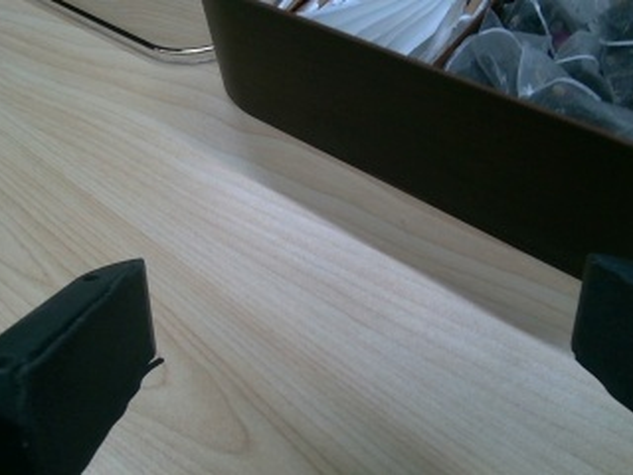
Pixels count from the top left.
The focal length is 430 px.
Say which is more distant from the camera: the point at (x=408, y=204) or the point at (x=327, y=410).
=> Of the point at (x=408, y=204) and the point at (x=327, y=410), the one sitting further away is the point at (x=408, y=204).
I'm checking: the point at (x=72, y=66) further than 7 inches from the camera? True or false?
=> True.
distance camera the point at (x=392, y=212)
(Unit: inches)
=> The z-distance from the camera to the point at (x=392, y=212) is 7.2 inches.
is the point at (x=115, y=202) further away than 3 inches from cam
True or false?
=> True.
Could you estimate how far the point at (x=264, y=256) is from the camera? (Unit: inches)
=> The camera is separated from the point at (x=264, y=256) by 6.9 inches.
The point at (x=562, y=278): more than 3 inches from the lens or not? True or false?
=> True.
